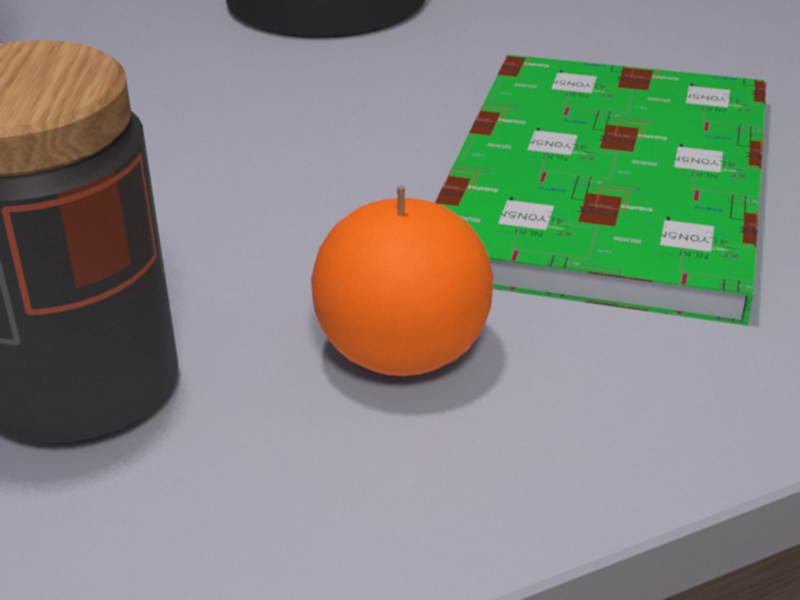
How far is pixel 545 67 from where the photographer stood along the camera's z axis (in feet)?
1.941

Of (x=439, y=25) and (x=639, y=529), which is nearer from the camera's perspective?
(x=639, y=529)

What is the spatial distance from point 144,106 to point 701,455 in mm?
338

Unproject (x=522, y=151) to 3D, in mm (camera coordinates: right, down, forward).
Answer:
(53, -64, 521)

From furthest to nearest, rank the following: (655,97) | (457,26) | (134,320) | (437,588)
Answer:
1. (457,26)
2. (655,97)
3. (134,320)
4. (437,588)

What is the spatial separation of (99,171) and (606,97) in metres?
0.292

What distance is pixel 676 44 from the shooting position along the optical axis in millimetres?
647

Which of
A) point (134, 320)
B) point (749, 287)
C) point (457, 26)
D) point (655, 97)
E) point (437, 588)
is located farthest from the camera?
point (457, 26)

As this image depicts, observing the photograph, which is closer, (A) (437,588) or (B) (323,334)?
(A) (437,588)

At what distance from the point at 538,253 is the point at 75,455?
0.603 feet

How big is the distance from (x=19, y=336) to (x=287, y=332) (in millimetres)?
109

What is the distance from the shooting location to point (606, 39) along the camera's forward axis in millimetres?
654

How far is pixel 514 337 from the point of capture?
17.17 inches

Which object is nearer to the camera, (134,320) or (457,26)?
(134,320)

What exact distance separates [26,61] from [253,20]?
318 mm

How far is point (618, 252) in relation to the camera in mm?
455

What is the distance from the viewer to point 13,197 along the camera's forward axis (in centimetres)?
33.2

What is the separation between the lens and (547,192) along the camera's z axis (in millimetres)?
492

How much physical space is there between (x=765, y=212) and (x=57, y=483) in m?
0.305

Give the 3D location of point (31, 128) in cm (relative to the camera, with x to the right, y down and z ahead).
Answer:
(-10.0, -4.6, 32.6)

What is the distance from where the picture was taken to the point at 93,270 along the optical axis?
354 mm

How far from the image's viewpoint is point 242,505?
36.8 cm

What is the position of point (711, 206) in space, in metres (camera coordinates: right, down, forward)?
(0.125, -0.037, 0.482)
